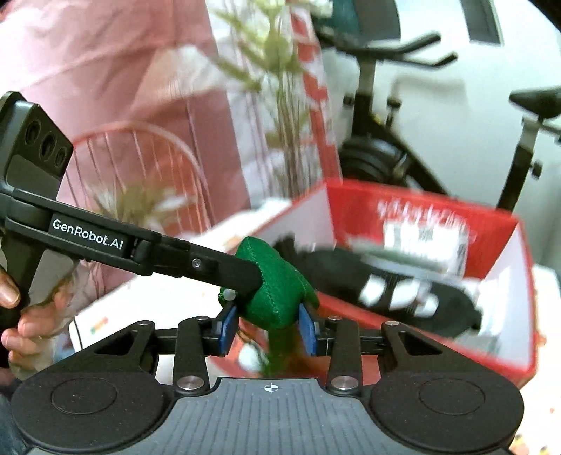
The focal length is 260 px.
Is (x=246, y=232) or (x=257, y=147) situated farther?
(x=257, y=147)

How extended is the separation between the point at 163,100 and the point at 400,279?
1.706 feet

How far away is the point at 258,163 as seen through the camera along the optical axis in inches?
26.48

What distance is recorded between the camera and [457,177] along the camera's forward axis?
0.88 metres

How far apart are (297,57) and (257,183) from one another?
1.360 feet

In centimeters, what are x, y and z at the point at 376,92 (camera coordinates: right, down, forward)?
(49.6, -69.6, 97.7)

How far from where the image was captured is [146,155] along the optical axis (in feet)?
1.51

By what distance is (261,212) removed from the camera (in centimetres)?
66.3

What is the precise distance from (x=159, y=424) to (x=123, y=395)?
1.2 cm

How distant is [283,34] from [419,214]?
0.64 metres

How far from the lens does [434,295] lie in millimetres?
231

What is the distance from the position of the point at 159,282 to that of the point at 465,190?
46.55 inches

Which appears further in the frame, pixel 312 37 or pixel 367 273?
pixel 312 37

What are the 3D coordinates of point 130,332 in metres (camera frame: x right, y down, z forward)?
(-0.048, 0.031, 0.078)

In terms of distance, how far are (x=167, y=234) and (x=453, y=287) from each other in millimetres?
535

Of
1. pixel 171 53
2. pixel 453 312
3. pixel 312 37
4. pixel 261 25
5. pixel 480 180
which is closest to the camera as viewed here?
pixel 453 312

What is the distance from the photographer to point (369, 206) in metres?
0.37

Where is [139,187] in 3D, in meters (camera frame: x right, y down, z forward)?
(-0.258, -0.115, 0.470)

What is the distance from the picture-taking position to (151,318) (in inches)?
15.68

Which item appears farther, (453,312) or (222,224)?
(222,224)

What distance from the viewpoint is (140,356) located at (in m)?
0.06

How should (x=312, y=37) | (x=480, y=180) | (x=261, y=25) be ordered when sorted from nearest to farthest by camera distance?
(x=261, y=25)
(x=312, y=37)
(x=480, y=180)

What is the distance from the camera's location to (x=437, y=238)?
1.025 feet
